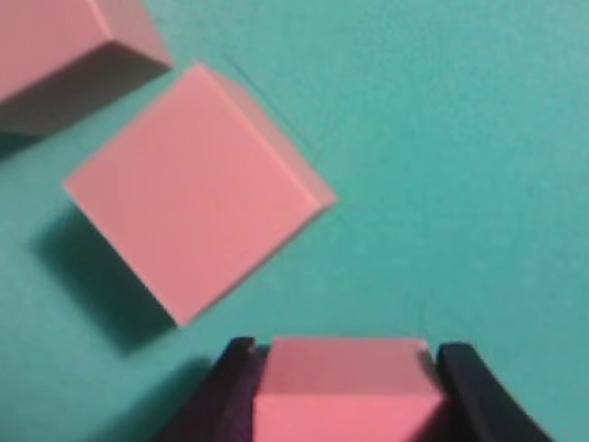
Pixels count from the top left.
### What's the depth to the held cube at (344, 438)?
99 millimeters

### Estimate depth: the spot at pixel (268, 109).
137 millimeters

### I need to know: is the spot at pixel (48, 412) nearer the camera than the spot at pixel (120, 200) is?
no

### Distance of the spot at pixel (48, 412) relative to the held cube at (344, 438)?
76 millimeters

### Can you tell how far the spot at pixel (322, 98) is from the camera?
135 millimeters

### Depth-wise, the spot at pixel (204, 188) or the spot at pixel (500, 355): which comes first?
the spot at pixel (204, 188)

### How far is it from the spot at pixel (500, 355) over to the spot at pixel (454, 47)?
62 millimeters

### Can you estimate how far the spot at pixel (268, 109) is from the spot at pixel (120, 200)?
39 millimeters

